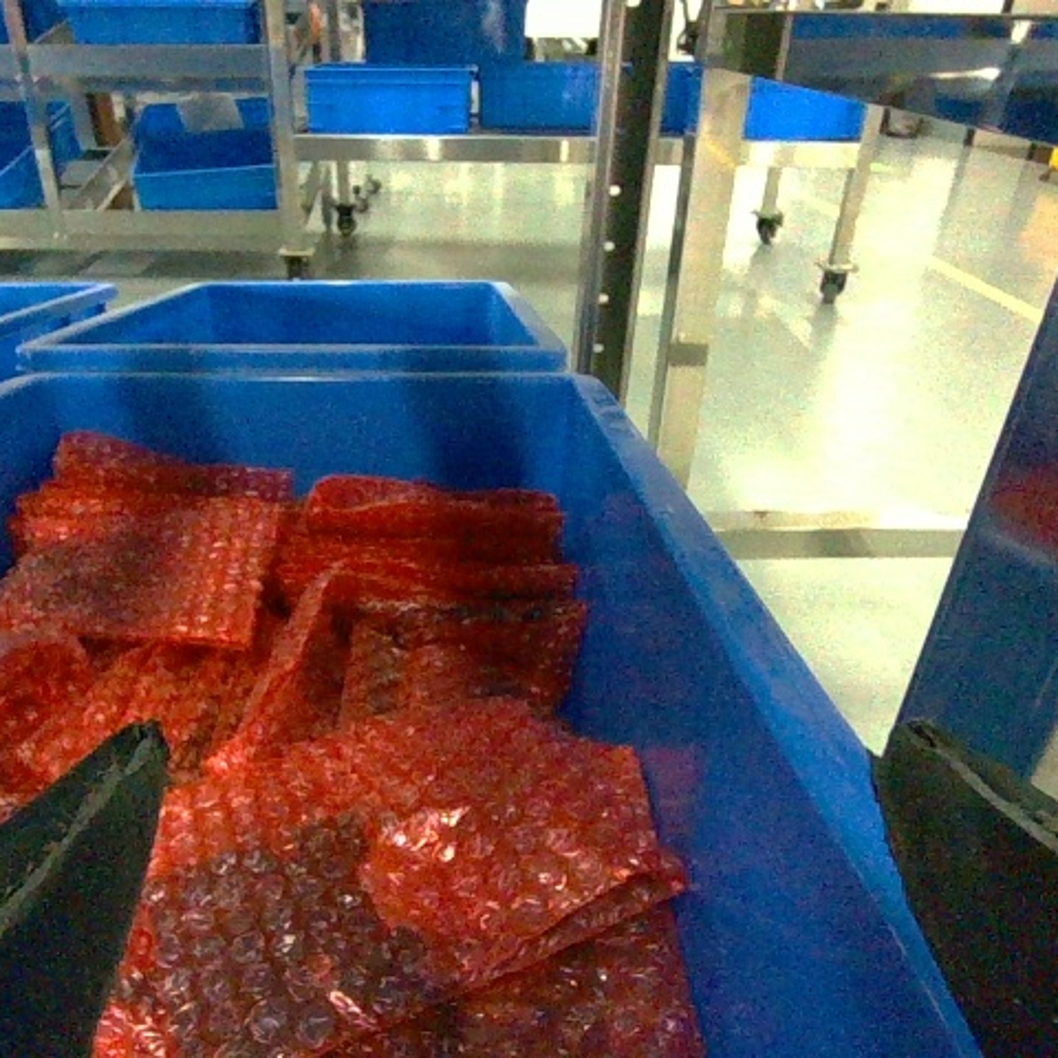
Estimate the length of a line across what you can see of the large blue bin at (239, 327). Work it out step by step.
Physical span ≈ 34.8 cm
Edge pixels: (71, 327), (547, 327)
Span in pixels = 547 - 71 = 476 px
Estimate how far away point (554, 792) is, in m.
0.263
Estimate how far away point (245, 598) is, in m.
0.407
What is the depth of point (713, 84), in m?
0.693
